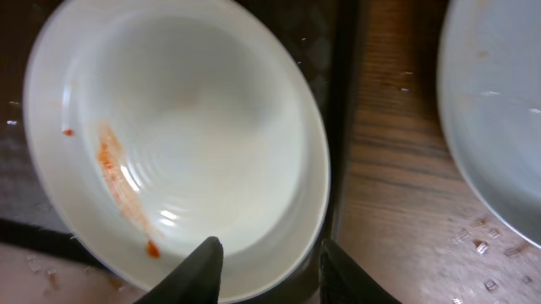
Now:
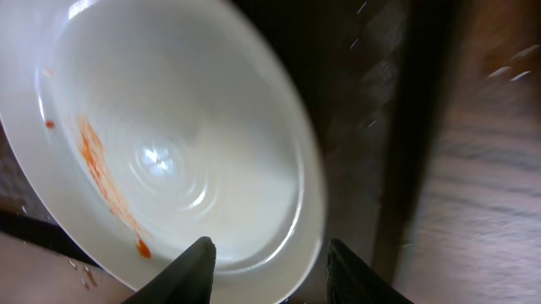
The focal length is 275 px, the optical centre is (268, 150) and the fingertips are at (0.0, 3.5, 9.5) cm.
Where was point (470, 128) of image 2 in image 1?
[372, 123]
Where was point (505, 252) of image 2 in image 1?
[408, 218]
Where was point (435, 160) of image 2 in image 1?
[351, 145]
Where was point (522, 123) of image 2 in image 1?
[407, 121]
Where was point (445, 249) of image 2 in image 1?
[369, 219]
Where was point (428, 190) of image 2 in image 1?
[349, 169]
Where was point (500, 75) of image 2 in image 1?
[390, 89]
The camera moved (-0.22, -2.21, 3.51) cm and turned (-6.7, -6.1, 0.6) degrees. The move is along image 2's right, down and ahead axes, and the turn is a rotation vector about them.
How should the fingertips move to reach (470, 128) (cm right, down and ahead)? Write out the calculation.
Same point in image 1: (372, 123)
Lens distortion: small
With the camera's turn undone = (372, 123) rotated by (6.7, 6.1, -0.6) degrees = (409, 86)
Disparity in x = 409 - 470 = -61 px
Pixels from centre = 409 - 268 = 141 px
Depth = (focal length * move right - pixels from centre * move ahead) / disparity = (275 * (-0.22) - 141 * 3.51) / (-61) = (-60.5 - 494.91) / (-61) = -555.41 / (-61) = 9.1 cm
Right of the camera = (x - centre x) * depth / focal length = (470 - 268) * 9.1 / 275 = 6.7 cm
Down from the camera = (y - centre y) * depth / focal length = (128 - 150) * 9.1 / 275 = -0.7 cm
Offset = (right, down, depth) - fingertips = (6.7, -0.7, 9.1) - (0.0, 3.5, 9.5) = (6.7, -4.2, -0.4) cm
Would the fingertips close on that exact spot? no
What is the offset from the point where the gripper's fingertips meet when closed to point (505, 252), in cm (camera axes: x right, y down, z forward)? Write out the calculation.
Same point in image 1: (408, 218)
Lens distortion: small
With the camera's turn undone = (408, 218) rotated by (6.7, 6.1, -0.6) degrees = (444, 186)
Disparity in y = 186 - 252 = -66 px
Pixels from centre = 186 - 150 = 36 px
Depth = (focal length * move down - pixels from centre * move ahead) / disparity = (275 * (-2.21) - 36 * 3.51) / (-66) = (-607.75 - 126.36) / (-66) = -734.11 / (-66) = 11.1 cm
Right of the camera: about 9.7 cm
Down from the camera: about 4.2 cm
Offset = (right, down, depth) - fingertips = (9.7, 4.2, 11.1) - (0.0, 3.5, 9.5) = (9.7, 0.7, 1.6) cm
Would the fingertips close on that exact spot? no
